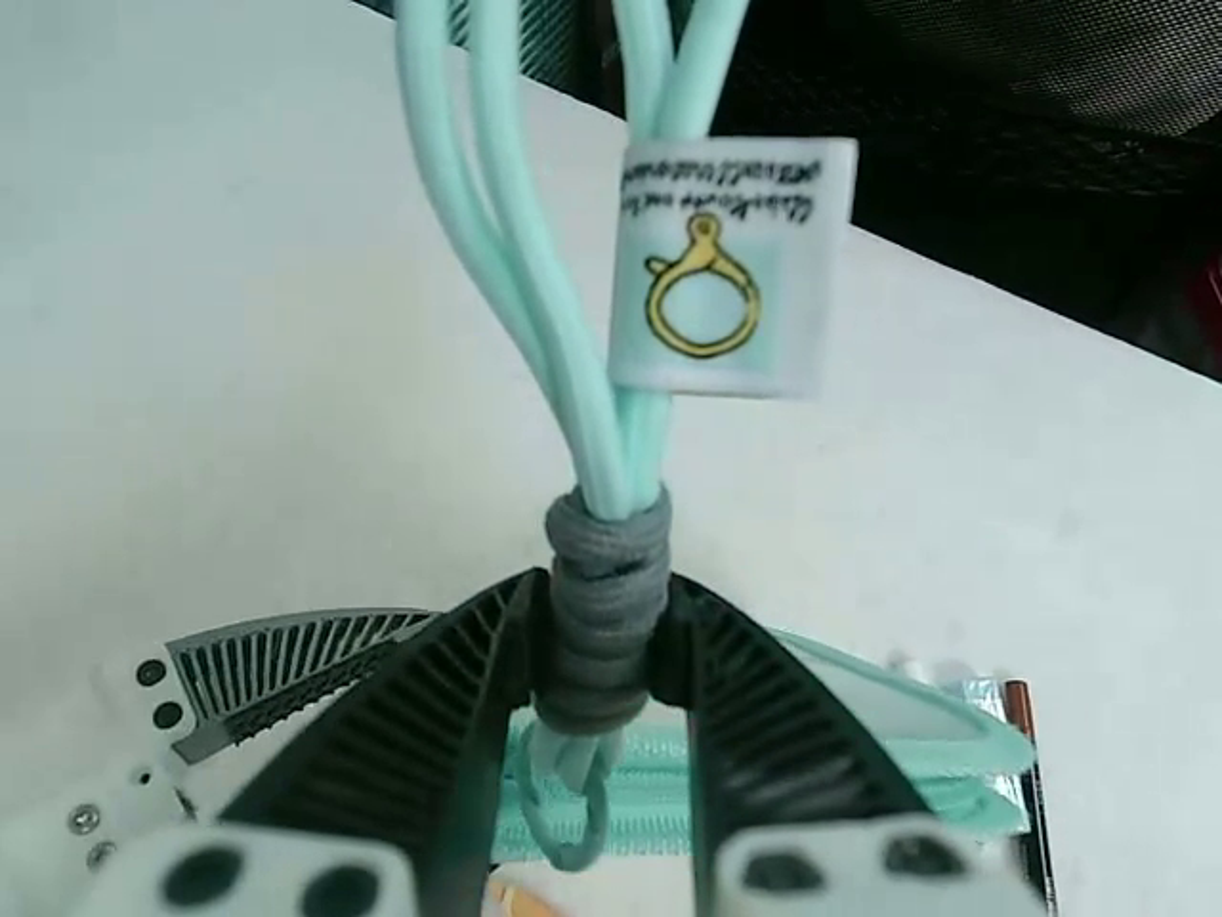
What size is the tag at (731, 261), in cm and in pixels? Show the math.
Real size ~ 3.0 cm
Opposite edges: (723, 395), (740, 138)
Size in the image = sqrt((740 - 723)**2 + (395 - 138)**2) = 258 px
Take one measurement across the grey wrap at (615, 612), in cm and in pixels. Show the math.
Real size ~ 1.5 cm
Opposite edges: (552, 609), (657, 615)
Size in the image = sqrt((657 - 552)**2 + (615 - 609)**2) = 105 px
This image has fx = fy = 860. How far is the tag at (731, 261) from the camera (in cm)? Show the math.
Distance = focal length * real size / size in the image = 860 * 3.0 / 258 = 10.0 cm
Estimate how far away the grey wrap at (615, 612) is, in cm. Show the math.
Distance = focal length * real size / size in the image = 860 * 1.5 / 105 = 12.3 cm
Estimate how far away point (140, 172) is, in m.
0.443
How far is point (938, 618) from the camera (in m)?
0.382
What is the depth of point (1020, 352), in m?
0.436
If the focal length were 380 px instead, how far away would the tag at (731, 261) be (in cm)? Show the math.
Distance = focal length * real size / size in the image = 380 * 3.0 / 258 = 4.4 cm
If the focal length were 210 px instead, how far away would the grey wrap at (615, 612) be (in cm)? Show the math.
Distance = focal length * real size / size in the image = 210 * 1.5 / 105 = 3.0 cm
